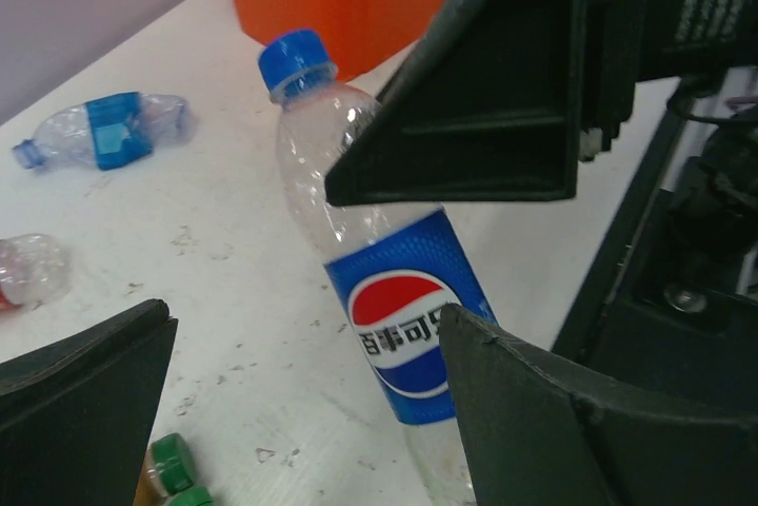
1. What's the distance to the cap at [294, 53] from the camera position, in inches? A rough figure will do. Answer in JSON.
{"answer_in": 7}
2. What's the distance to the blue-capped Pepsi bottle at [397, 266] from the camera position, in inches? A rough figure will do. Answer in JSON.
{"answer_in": 7}
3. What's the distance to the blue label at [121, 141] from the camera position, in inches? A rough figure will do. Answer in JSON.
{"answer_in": 21}
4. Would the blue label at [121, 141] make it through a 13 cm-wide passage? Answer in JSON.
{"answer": true}
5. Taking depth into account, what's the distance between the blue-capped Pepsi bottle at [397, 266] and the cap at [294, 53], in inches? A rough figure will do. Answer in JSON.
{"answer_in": 4}
